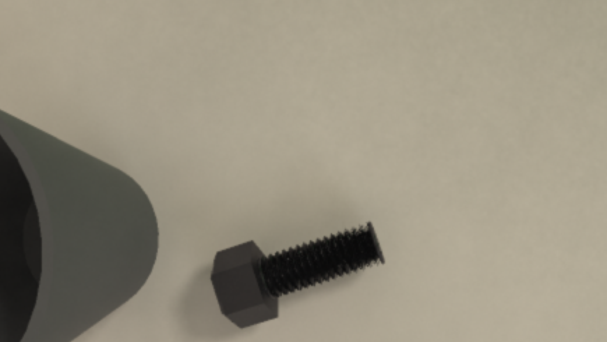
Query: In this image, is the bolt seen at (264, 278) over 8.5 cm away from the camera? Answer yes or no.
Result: Yes
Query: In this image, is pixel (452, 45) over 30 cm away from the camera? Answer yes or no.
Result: No
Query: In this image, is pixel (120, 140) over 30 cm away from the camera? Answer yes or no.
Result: No
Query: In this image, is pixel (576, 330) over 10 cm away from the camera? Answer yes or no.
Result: Yes
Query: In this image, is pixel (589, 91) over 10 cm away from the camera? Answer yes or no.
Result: Yes
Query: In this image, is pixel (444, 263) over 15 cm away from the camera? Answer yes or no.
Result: Yes
